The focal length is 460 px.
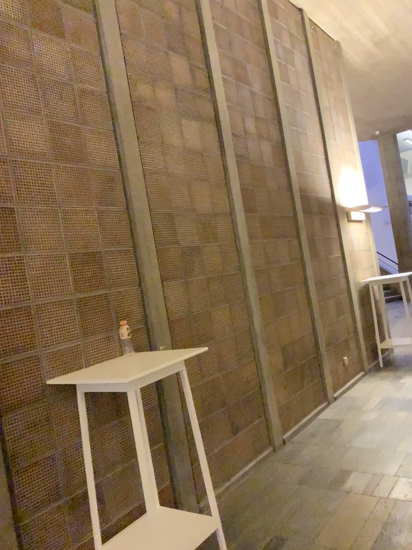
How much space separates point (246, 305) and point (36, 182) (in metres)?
2.10

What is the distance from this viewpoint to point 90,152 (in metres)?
2.80

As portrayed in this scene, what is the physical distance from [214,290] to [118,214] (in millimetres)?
1079

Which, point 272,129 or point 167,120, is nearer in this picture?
point 167,120

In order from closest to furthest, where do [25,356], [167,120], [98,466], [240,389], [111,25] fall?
[25,356] < [98,466] < [111,25] < [167,120] < [240,389]

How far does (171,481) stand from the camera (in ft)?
9.56

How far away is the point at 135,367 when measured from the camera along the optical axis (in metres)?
2.35

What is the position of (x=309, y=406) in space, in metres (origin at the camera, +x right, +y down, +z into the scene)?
(1.05, 1.38, 4.61)

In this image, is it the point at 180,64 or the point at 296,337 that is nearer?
the point at 180,64

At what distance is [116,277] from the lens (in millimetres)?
2812

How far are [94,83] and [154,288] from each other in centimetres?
136

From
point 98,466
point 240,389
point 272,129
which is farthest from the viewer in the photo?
point 272,129

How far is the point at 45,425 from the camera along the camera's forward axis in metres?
2.29

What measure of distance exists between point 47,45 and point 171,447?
253 centimetres

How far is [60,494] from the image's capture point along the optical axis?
7.56 ft

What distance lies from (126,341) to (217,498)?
1.35 metres

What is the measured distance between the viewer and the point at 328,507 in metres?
2.87

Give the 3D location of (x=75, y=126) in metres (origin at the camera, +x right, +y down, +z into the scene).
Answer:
(-0.77, -0.85, 2.73)

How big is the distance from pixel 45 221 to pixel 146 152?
1.04 meters

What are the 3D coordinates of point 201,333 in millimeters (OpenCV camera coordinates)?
(-25, 478, 3422)

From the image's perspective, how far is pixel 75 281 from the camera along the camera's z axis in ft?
8.42

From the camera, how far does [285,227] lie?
15.6ft

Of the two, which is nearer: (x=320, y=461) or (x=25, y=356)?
(x=25, y=356)
